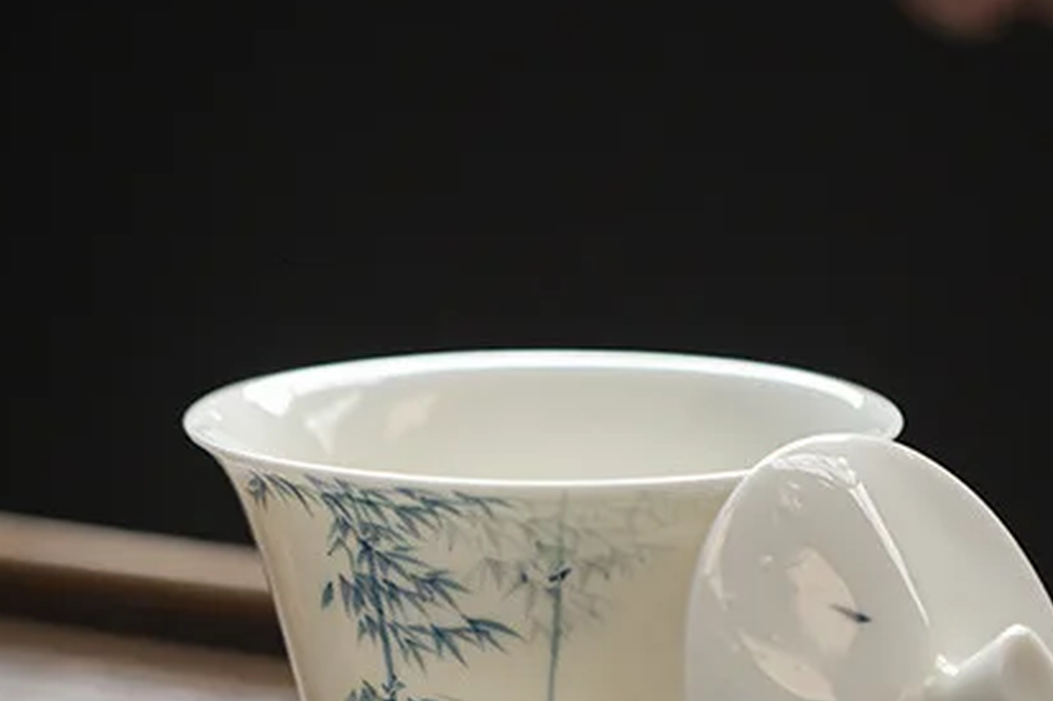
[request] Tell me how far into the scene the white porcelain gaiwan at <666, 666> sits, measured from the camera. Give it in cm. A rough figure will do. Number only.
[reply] 70
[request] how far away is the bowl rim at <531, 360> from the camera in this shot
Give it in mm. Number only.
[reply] 762
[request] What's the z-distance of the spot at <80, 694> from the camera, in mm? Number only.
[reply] 863
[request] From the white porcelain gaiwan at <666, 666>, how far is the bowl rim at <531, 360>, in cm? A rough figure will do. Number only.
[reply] 8
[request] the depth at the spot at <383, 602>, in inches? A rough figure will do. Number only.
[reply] 27
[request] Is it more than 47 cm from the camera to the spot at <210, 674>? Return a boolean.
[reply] true
